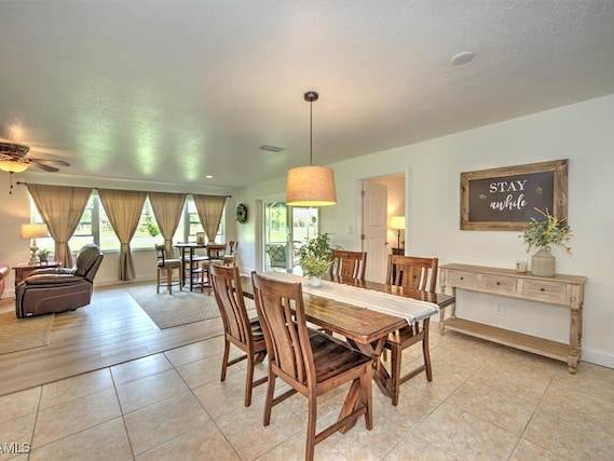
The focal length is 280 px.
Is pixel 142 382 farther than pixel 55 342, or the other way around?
pixel 55 342

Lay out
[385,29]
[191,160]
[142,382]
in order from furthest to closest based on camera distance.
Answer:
[191,160] > [142,382] > [385,29]

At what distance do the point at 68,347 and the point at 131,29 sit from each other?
3.21m

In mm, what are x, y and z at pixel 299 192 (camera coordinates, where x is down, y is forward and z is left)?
(-312, 2317, 66)

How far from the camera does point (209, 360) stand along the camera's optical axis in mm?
2730

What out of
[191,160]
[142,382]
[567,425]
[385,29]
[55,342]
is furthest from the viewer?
[191,160]

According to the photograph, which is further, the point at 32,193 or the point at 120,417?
the point at 32,193

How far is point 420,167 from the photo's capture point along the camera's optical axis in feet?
12.2

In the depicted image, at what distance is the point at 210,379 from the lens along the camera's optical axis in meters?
2.38

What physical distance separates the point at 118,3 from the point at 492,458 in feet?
10.1

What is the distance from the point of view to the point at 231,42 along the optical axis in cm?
164

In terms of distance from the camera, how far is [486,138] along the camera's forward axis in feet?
10.3

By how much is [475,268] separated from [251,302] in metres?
3.12

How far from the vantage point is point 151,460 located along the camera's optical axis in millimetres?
1557

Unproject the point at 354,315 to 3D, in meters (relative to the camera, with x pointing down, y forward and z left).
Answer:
(0.54, 1.78, -0.30)

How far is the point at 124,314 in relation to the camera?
13.3 feet

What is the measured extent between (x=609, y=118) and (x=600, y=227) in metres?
0.94

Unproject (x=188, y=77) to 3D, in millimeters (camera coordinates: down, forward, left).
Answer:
(-1108, 2010, 860)

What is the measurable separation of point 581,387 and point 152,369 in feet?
11.7

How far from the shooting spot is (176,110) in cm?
257

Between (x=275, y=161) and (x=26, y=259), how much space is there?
512 centimetres

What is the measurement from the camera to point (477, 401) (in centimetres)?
210

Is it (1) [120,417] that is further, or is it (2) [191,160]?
(2) [191,160]
